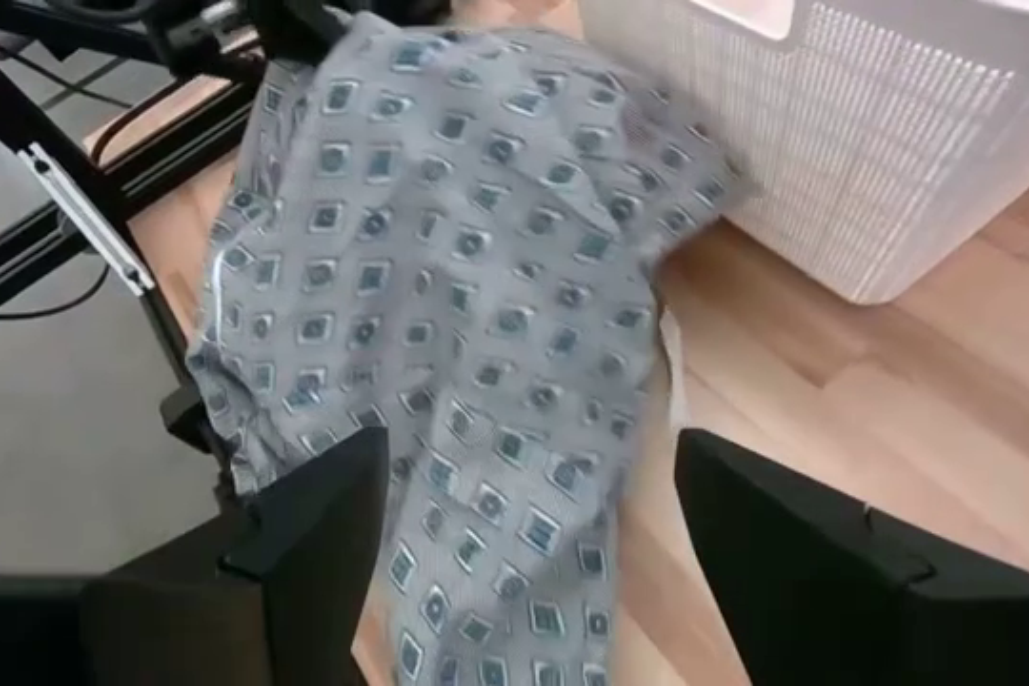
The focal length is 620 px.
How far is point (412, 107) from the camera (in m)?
0.34
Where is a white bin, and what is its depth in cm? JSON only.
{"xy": [896, 105], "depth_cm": 27.3}
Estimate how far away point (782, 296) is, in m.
0.42
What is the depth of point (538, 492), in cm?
32.9
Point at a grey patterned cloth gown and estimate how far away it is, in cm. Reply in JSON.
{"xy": [477, 178], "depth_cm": 33.6}
